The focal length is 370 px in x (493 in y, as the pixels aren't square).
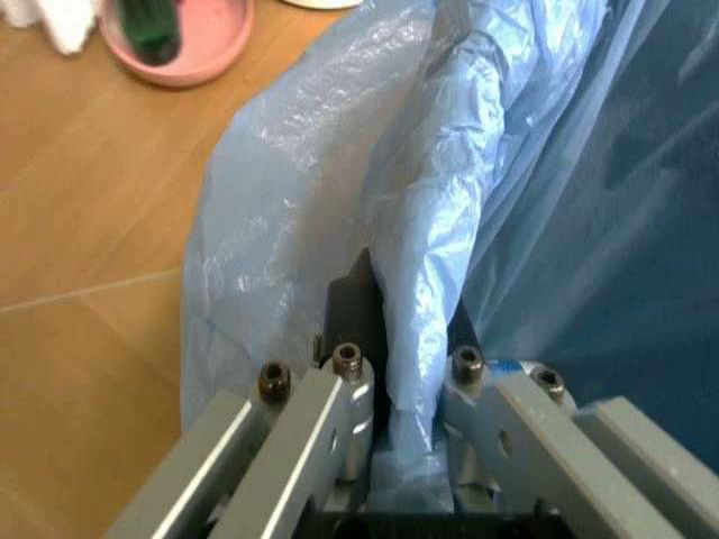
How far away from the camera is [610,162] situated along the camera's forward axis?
197 mm

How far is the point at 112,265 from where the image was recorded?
428 mm

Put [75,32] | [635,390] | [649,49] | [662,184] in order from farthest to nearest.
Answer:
[75,32]
[635,390]
[662,184]
[649,49]

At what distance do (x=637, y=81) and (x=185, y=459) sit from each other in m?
0.22

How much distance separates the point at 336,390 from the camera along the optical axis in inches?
3.31

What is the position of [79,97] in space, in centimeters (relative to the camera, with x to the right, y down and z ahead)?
(-38.0, -17.9, 49.6)

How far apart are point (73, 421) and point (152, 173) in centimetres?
23.6

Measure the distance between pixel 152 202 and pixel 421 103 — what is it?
44.5 centimetres

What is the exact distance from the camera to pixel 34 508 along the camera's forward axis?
1.126ft

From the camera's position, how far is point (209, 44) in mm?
549

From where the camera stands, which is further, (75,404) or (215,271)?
(75,404)

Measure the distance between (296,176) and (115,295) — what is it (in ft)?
1.15

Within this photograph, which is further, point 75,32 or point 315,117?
point 75,32

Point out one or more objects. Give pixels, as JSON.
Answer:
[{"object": "light-blue bag", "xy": [326, 191]}]

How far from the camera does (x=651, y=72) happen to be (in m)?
0.17

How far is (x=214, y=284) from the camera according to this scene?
0.17 meters

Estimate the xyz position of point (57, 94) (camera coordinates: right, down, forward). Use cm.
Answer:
(-40.7, -18.0, 49.3)

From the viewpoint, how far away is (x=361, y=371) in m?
0.10
